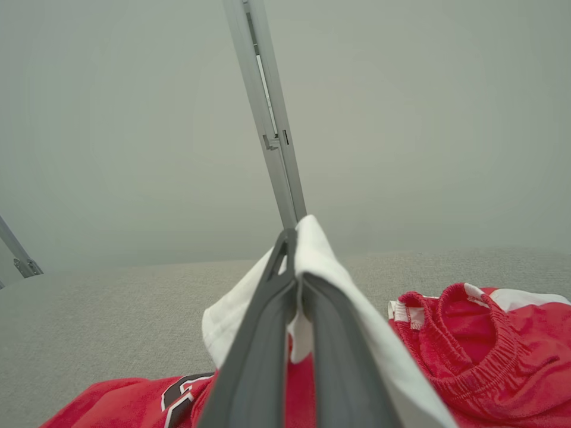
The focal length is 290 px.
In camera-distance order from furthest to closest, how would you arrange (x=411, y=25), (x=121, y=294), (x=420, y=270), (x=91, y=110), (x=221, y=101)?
(x=91, y=110), (x=221, y=101), (x=411, y=25), (x=121, y=294), (x=420, y=270)

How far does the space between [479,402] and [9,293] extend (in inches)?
29.62

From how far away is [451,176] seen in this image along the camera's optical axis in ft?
2.070

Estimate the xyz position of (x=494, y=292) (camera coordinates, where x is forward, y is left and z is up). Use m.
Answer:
(0.272, -0.199, -0.074)

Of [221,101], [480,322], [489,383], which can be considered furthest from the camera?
[221,101]

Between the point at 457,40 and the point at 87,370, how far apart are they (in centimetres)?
75.1

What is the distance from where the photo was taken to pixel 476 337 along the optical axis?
24.7cm

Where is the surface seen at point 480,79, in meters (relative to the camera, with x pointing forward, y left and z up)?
(0.535, -0.368, 0.254)

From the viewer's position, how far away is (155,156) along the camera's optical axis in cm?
72.2

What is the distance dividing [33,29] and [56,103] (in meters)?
0.162

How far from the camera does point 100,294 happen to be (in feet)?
1.538

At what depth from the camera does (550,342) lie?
0.213m

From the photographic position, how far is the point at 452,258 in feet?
1.265

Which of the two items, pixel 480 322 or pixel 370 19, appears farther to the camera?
pixel 370 19

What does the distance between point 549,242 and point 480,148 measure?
0.999ft

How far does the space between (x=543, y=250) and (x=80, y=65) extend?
36.76 inches

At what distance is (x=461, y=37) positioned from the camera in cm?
51.0

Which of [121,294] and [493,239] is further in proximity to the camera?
[493,239]

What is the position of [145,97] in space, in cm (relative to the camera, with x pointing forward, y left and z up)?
(65.7, 31.6, 26.4)

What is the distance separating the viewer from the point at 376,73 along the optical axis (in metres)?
0.563

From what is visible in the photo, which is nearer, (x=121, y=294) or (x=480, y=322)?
(x=480, y=322)

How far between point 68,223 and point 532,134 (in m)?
1.212

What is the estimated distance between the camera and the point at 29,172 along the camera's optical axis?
81.9 cm
